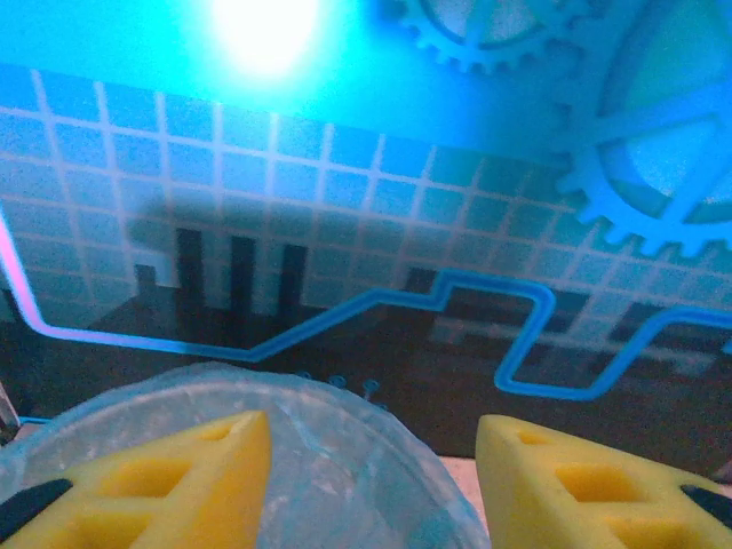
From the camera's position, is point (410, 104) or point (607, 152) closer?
point (410, 104)

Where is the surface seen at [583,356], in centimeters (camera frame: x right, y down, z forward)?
(22.6, 8.5, 45.9)

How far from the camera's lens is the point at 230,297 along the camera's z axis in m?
0.40

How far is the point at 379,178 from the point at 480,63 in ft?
0.34

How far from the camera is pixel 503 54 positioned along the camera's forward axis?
277 mm

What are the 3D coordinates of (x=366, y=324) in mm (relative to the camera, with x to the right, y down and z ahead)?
(1, 48, 427)

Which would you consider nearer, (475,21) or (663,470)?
(663,470)

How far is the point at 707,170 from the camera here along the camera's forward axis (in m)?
0.33

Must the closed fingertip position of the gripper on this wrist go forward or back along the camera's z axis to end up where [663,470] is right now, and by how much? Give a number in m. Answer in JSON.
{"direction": "back", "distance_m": 0.026}

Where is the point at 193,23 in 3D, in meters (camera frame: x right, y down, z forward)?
(-0.103, -0.149, 0.263)

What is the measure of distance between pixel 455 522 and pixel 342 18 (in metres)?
0.29

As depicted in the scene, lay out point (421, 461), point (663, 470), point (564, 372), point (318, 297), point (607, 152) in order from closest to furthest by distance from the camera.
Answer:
point (663, 470), point (421, 461), point (607, 152), point (318, 297), point (564, 372)

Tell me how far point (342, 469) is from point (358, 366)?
0.19 m

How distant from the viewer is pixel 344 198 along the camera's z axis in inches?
13.40

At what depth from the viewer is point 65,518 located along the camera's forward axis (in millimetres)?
56

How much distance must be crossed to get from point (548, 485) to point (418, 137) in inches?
10.94

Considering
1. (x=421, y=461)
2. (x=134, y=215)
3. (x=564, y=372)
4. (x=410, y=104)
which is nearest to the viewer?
(x=421, y=461)

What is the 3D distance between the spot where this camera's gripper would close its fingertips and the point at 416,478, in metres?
0.17

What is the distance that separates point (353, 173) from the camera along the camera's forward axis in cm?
32.7

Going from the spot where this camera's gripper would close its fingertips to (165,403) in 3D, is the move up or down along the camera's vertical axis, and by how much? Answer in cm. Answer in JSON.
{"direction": "down", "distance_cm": 4.1}

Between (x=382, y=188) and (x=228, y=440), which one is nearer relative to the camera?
(x=228, y=440)

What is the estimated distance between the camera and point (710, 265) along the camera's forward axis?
0.39 metres

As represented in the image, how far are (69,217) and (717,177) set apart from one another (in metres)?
0.50

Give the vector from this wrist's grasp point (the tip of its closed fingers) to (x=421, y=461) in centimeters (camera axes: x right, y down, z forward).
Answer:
(2.9, 7.0, 15.3)

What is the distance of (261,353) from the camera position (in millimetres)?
451

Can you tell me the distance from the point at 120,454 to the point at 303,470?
243 mm

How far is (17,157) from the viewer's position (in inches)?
12.32
